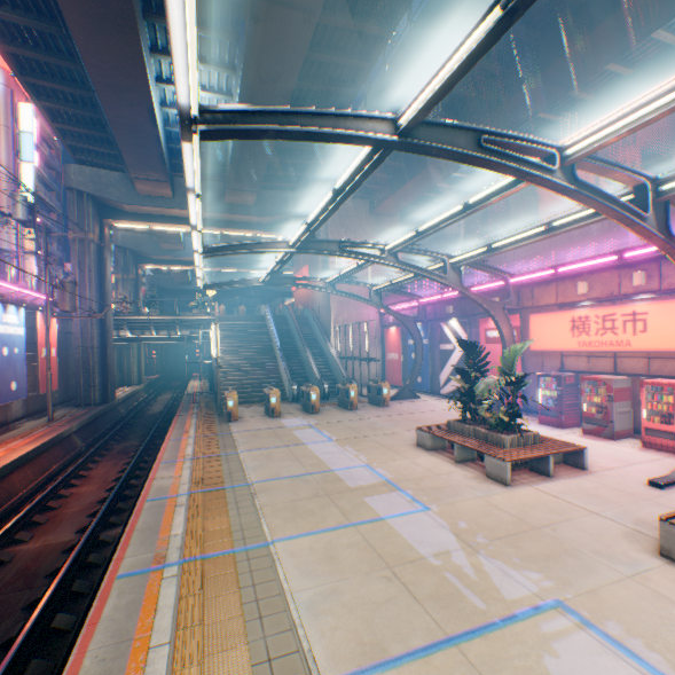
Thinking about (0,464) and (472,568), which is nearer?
(472,568)

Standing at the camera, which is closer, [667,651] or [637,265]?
[667,651]

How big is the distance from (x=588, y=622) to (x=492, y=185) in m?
25.8

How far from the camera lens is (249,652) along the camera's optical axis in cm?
403

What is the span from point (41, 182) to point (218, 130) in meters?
64.1

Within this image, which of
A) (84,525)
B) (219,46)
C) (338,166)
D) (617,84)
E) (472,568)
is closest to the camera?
(472,568)

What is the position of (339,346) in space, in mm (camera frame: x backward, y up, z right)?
(-27381, -715, 195)

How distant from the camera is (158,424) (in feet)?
71.9

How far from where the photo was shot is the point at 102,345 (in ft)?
81.1

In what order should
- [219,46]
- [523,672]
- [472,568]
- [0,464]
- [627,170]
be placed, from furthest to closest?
1. [219,46]
2. [0,464]
3. [627,170]
4. [472,568]
5. [523,672]

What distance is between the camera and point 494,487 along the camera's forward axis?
8363 mm

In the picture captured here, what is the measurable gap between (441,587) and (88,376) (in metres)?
25.9

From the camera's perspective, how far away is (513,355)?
404 inches

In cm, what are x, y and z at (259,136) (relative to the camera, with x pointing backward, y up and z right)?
(-540, 290, -112)

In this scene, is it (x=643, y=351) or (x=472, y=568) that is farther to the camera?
(x=643, y=351)

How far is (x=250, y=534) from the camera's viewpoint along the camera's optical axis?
21.8 feet

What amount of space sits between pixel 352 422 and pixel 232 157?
1566 centimetres

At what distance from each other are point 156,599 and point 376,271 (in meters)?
27.3

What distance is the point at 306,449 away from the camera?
11955mm

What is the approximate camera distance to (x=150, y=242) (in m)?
37.5

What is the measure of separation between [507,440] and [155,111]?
62.1 ft

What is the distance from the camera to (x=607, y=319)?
1279cm

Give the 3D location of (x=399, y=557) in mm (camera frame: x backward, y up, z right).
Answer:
(-5724, -3500, 988)
